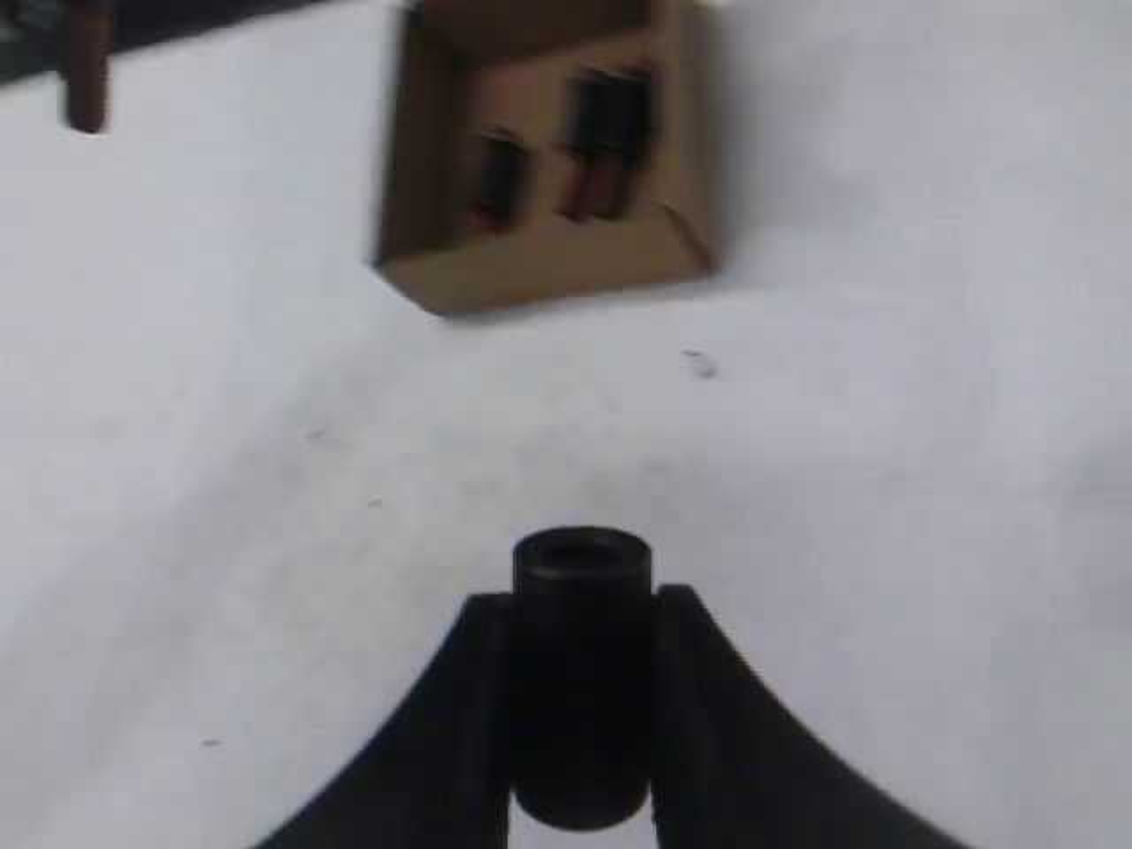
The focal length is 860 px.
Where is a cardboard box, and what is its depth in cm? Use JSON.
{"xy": [485, 62], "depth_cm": 47.9}
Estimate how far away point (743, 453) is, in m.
0.353
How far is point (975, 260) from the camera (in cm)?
33.1
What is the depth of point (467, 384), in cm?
45.3
